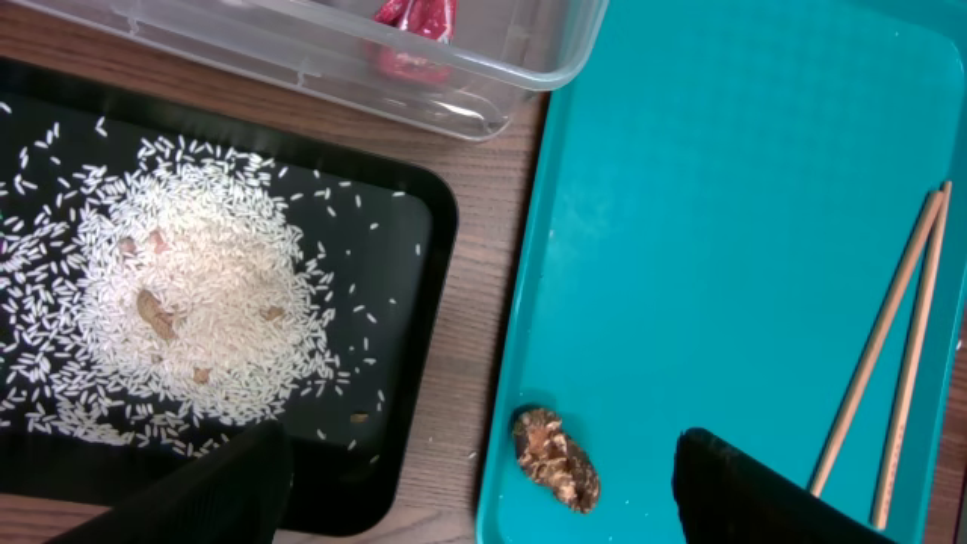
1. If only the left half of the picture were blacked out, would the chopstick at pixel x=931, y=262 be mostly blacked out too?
no
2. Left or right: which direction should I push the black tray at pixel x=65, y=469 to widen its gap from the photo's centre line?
left
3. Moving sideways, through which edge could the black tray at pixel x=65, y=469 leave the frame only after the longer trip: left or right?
right
